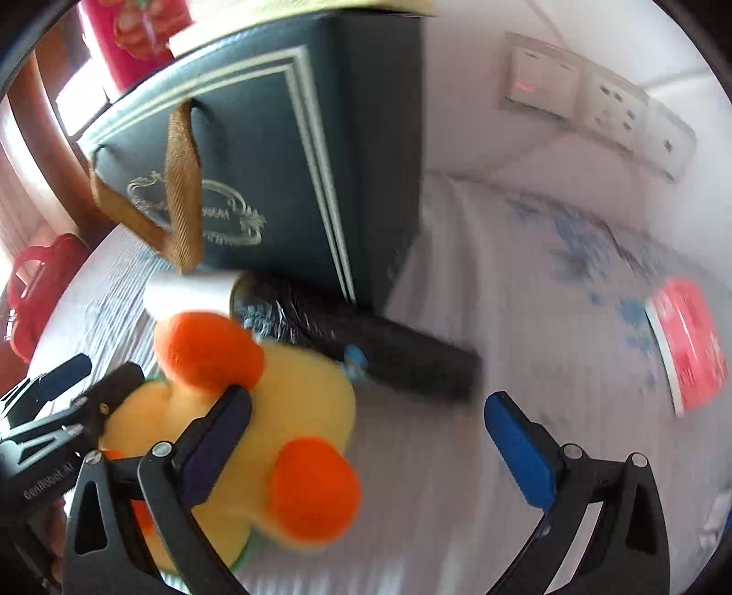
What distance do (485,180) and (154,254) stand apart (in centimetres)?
40.0

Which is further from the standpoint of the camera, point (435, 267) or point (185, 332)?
point (435, 267)

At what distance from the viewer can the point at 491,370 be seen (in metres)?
0.17

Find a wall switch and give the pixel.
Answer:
(540, 87)

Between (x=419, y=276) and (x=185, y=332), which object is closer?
(x=185, y=332)

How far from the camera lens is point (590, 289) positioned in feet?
0.62

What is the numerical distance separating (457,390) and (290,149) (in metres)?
0.14

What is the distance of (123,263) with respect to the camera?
0.28 meters

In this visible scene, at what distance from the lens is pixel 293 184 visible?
10.2 centimetres

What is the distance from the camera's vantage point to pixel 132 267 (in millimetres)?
272

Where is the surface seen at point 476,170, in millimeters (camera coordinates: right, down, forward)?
(120, -150, 258)

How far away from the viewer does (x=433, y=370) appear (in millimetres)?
147

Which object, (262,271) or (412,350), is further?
(262,271)

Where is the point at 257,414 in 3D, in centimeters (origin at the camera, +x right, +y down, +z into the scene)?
(-4.3, 4.3, 10.3)

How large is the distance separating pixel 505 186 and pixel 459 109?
10.1 cm

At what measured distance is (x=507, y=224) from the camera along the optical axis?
0.765 feet

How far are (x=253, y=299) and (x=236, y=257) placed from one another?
0.03 meters

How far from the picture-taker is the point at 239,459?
9.1 centimetres
